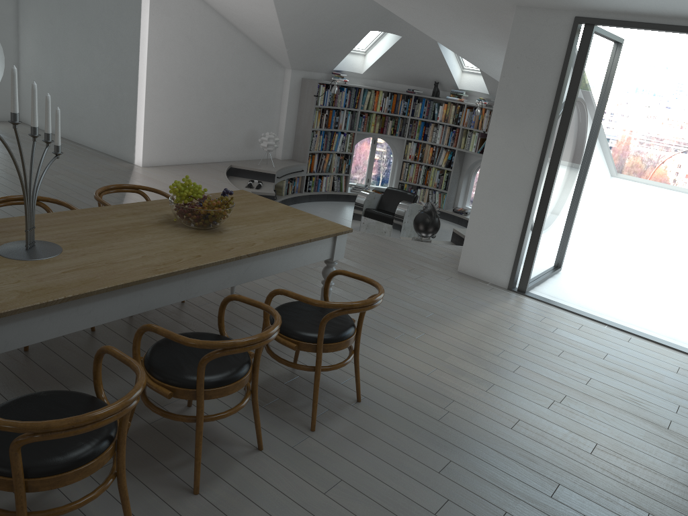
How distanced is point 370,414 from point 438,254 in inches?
125

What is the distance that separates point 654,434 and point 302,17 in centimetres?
637

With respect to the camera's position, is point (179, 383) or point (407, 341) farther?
point (407, 341)

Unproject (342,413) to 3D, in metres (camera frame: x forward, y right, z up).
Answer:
(3.24, -0.01, -0.94)

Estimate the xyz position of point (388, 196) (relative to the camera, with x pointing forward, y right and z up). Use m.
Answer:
(9.05, 0.67, 0.66)

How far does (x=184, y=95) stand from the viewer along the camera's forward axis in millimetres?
8237

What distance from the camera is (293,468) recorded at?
109 inches

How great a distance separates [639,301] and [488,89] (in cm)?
513

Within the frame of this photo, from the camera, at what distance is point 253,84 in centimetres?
920

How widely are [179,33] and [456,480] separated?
6.91 m

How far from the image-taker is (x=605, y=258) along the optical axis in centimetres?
710

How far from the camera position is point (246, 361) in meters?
2.67

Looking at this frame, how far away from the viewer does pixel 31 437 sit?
1713 mm

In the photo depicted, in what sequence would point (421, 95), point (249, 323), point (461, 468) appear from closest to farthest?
point (461, 468) → point (249, 323) → point (421, 95)

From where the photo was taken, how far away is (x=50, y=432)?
67.6 inches

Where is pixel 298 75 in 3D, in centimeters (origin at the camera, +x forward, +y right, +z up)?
(975, -74, 269)

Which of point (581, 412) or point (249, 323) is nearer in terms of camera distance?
point (581, 412)

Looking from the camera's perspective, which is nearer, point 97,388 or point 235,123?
point 97,388

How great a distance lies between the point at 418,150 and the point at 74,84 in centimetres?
564

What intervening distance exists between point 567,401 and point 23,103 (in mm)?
9475

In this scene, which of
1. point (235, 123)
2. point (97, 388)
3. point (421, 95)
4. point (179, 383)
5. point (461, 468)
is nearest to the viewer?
point (97, 388)

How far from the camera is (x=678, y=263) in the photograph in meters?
7.36

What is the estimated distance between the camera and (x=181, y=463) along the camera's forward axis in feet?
8.80
